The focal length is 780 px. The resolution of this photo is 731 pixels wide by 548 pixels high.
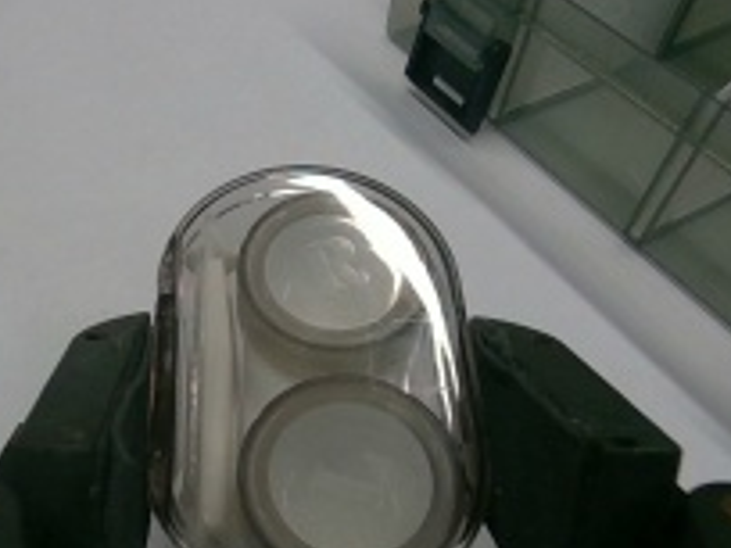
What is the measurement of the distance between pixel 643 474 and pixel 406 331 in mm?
26

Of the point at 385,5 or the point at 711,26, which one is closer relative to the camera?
the point at 711,26

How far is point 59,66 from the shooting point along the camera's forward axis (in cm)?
21.0

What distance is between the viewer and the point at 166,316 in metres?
0.085

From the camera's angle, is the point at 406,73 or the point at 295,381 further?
the point at 406,73

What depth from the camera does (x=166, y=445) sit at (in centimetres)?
8.0

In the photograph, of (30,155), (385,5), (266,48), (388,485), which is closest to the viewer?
(388,485)

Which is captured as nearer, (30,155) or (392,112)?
(30,155)

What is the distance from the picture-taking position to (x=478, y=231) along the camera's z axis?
18.9cm

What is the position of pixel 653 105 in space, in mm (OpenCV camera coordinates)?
(57, -33, 169)

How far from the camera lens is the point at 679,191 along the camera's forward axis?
17.4 cm

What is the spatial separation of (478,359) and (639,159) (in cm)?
10.2

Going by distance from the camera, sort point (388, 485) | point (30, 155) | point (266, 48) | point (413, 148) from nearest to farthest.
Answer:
1. point (388, 485)
2. point (30, 155)
3. point (413, 148)
4. point (266, 48)

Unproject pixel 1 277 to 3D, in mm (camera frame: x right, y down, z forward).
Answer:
(-78, 0, 159)

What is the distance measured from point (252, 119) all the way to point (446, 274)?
5.07 inches

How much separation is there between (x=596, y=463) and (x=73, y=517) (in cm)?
4.7

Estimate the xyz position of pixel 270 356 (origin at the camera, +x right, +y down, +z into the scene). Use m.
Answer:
(-0.010, 0.009, 0.080)

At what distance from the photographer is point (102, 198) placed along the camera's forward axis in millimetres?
179

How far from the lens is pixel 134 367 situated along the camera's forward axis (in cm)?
8.3

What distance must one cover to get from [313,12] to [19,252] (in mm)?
123

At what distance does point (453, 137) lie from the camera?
21.0cm

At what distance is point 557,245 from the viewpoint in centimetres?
18.9
